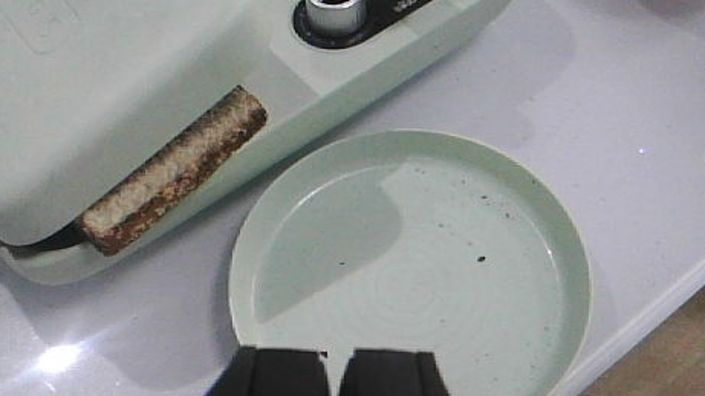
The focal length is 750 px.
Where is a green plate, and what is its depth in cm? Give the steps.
Pixel: (413, 260)
Endpoints: (249, 211), (588, 325)
Apparent size = √((588 - 249)² + (325 - 211)²) = 358 px
Physical size ≈ 18.5 cm
Depth = focal length · physical size / apparent size = 750 · 18.5 / 358 = 38.8 cm
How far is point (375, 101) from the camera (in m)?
0.471
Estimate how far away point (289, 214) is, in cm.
42.2
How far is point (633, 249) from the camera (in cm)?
40.6
